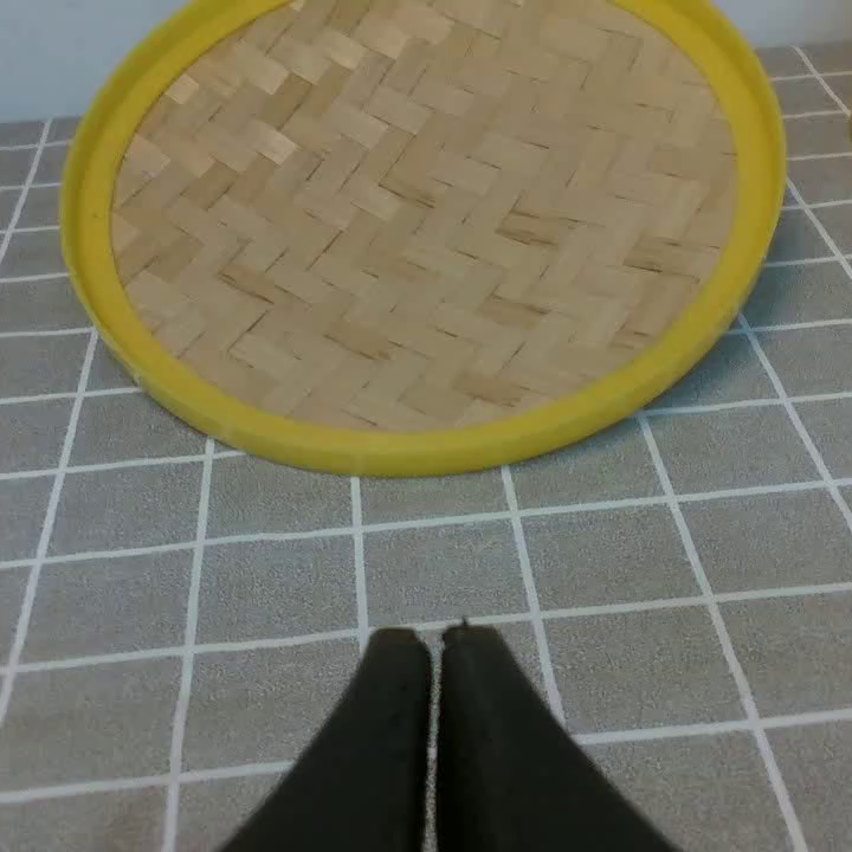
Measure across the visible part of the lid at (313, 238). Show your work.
Physical size ≈ 24.6 cm
Edges: (63, 238), (772, 238)
Size in the image = 772 - 63 = 709 px
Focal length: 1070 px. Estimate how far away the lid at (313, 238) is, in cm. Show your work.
Depth = focal length * physical size / size in the image = 1070 * 24.6 / 709 = 37.1 cm
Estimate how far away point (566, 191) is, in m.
0.405
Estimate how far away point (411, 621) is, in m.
0.292
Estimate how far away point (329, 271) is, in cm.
39.4
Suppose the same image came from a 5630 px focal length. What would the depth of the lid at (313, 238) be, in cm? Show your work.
Depth = focal length * physical size / size in the image = 5630 * 24.6 / 709 = 195.3 cm
